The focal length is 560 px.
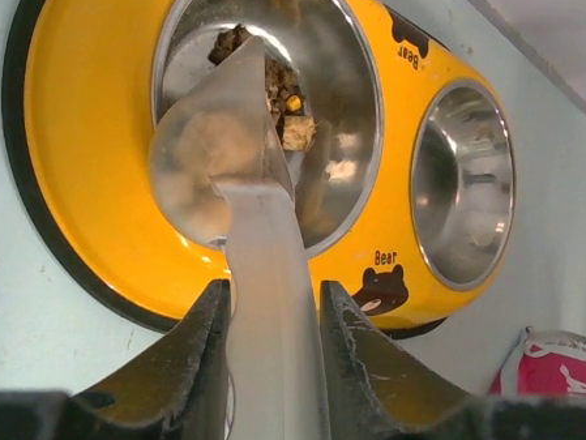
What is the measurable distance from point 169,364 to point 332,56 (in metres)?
0.236

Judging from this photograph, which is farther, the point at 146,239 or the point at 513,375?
the point at 513,375

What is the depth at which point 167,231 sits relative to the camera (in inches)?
8.80

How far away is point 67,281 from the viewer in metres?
0.234

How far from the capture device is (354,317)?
113 millimetres

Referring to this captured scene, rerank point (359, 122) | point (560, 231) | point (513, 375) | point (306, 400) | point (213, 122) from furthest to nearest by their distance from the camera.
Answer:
point (560, 231)
point (513, 375)
point (359, 122)
point (213, 122)
point (306, 400)

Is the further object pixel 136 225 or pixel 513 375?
pixel 513 375

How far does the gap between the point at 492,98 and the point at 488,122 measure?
1.9 centimetres

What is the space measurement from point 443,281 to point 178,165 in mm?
224

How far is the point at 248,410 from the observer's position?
120 millimetres

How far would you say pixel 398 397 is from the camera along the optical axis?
0.240ft

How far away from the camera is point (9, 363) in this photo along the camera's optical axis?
219 mm

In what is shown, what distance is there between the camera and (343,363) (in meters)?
0.093

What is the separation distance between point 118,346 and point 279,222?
0.438 ft

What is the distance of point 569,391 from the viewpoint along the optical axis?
1.461 ft

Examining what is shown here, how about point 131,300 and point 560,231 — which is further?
point 560,231

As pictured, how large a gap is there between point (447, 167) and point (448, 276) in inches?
3.53

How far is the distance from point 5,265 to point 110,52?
92 mm

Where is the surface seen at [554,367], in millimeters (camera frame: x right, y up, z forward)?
(221, -125, 474)

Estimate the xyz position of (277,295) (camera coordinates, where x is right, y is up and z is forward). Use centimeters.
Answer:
(-0.4, -1.9, 13.9)

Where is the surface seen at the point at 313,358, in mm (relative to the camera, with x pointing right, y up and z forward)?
(5, -32, 131)

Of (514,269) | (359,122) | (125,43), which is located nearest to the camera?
(125,43)

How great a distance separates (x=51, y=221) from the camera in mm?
226
